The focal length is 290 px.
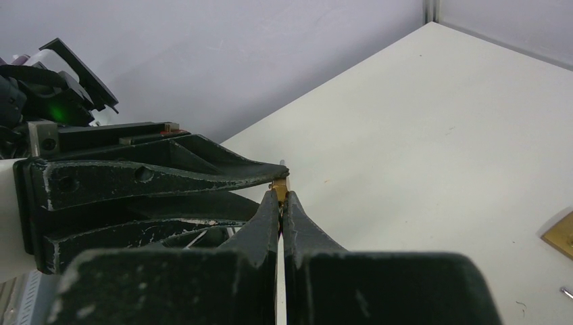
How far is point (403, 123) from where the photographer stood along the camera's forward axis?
1.969 feet

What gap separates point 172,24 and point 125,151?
0.530 metres

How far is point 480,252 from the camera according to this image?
1.343 ft

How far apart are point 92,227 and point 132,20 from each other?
1.813ft

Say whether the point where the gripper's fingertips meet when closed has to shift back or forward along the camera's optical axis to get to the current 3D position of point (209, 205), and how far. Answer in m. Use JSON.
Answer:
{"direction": "forward", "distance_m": 0.023}

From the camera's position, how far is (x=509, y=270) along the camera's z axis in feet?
1.262

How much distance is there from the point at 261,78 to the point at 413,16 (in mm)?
464

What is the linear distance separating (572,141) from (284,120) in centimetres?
53.8

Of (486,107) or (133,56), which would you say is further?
(133,56)

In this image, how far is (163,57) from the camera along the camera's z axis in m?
0.624

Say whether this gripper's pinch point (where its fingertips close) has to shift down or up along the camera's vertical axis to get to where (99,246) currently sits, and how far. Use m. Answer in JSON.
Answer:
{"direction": "down", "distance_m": 0.025}

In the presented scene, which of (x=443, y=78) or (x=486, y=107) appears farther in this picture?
(x=443, y=78)

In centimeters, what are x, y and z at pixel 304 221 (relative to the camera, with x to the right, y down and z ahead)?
(0.7, 2.0, 10.1)

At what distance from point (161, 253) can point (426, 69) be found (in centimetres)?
76.6

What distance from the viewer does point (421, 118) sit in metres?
0.593

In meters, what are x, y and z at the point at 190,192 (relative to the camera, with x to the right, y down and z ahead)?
(-0.053, 0.016, 0.163)

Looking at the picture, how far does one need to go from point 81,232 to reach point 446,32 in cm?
86.7

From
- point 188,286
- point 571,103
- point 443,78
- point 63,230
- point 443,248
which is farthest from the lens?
point 443,78

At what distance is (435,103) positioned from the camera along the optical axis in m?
0.604

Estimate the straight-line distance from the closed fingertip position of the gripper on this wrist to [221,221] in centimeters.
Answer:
4.7

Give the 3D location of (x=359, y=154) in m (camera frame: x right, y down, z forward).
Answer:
(0.151, -0.019, 0.591)

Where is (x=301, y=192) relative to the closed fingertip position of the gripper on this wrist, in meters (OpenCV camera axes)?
(0.035, 0.041, 0.430)

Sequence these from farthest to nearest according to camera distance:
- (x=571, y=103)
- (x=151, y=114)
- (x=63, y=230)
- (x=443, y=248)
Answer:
1. (x=151, y=114)
2. (x=571, y=103)
3. (x=443, y=248)
4. (x=63, y=230)

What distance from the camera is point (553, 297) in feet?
1.161

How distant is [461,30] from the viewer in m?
0.750

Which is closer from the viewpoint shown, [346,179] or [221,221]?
[221,221]

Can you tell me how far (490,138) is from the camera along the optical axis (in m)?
0.514
